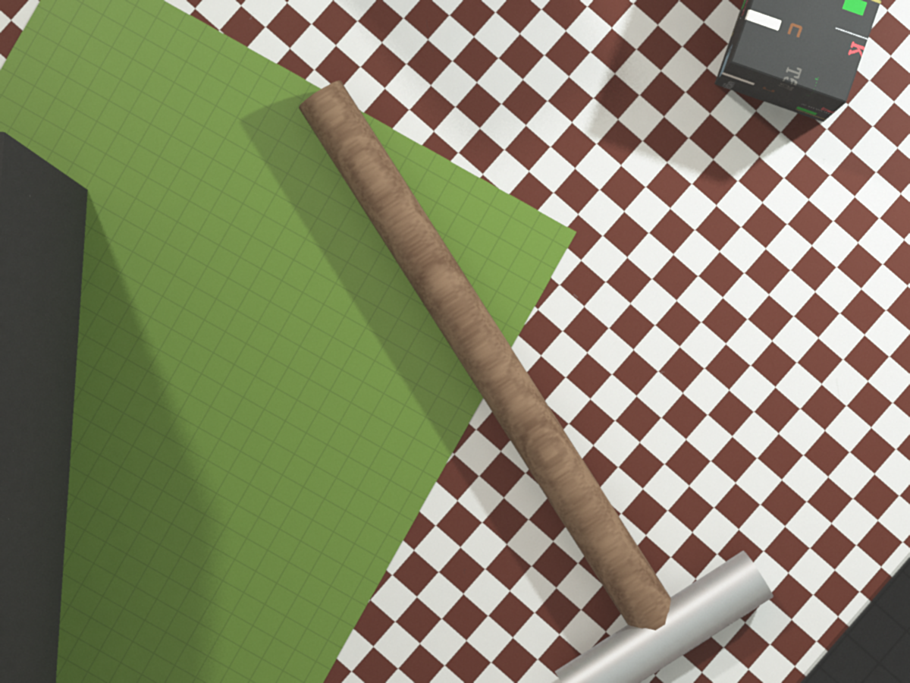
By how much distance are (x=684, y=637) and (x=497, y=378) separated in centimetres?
15.5

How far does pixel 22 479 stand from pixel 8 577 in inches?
1.79

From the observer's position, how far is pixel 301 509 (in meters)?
1.17

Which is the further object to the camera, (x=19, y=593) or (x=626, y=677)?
(x=626, y=677)

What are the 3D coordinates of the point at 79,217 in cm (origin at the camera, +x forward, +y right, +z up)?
(115.9, -18.5, 6.1)

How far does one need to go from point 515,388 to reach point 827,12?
0.768 ft

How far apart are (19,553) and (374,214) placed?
246 mm

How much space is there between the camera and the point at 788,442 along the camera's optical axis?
1.18 m

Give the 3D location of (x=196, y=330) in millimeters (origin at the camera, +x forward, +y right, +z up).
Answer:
(1177, -129, 5)

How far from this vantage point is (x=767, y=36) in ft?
3.66

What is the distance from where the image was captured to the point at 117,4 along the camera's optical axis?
3.885 ft

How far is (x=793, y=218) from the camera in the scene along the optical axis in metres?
1.18

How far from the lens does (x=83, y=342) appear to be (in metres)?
1.18

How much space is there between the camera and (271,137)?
118.1 centimetres

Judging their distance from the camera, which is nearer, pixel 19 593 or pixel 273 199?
pixel 19 593

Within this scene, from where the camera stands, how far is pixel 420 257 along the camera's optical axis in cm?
115.3

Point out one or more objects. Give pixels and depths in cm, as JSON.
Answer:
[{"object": "hammer", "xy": [533, 423], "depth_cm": 115.0}]
